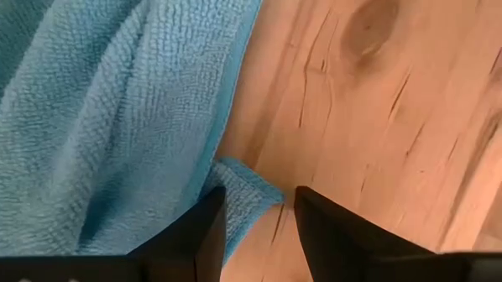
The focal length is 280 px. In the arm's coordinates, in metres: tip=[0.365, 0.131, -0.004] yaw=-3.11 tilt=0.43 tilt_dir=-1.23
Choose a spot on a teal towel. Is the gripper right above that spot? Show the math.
Teal towel: pixel (91, 109)
Going straight down, the gripper lands at: (264, 198)
Gap right in the image ~ -0.061 m
Gap up in the image ~ 0.033 m
Image right, in the arm's axes = (cos(yaw), sin(yaw)) = (cos(-3.11), sin(-3.11)) = (-1.000, -0.032)
Image up, in the arm's axes = (-sin(yaw), cos(yaw)) = (0.032, -1.000)
Move = gap right * image right + gap up * image up = -0.061 * (-1.000, -0.032) + 0.033 * (0.032, -1.000) = (0.062, -0.031) m
Target = tip + move = (0.365, 0.131) + (0.062, -0.031) = (0.427, 0.100) m
Distance to move = sqrt(0.062**2 + (-0.031)**2) = 0.069 m
Lined up (within 0.02 m)? 0.069 >= 0.02, so no
